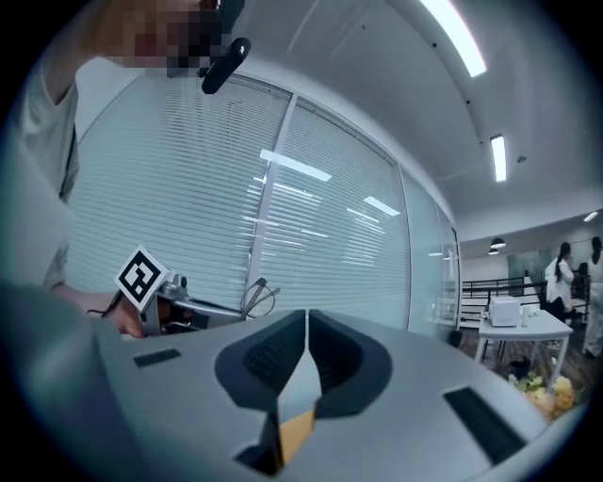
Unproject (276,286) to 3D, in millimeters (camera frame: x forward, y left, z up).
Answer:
(508, 110, -176)

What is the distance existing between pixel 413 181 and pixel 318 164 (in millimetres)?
1287

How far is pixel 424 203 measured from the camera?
1.348 metres

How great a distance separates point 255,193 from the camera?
0.521 m

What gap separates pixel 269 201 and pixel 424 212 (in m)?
1.649

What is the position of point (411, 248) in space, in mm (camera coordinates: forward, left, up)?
(999, -851, -69)

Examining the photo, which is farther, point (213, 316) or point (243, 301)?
point (243, 301)

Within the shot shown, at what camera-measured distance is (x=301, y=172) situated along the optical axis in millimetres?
636

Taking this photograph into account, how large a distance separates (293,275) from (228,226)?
30.4 centimetres

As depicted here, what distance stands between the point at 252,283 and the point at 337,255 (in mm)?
397

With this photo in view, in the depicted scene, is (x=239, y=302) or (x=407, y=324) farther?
(x=407, y=324)

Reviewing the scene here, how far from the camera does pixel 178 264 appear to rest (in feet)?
1.217

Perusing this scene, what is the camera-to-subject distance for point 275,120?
2.004 ft

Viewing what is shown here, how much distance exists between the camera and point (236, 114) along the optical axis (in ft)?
1.703

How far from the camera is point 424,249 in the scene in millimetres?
1148

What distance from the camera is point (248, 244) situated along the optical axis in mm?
487

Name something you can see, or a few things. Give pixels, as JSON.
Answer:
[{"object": "glasses", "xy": [258, 296]}]

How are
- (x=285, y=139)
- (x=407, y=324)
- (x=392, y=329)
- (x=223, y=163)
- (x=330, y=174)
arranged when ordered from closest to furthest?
(x=392, y=329) → (x=223, y=163) → (x=285, y=139) → (x=330, y=174) → (x=407, y=324)
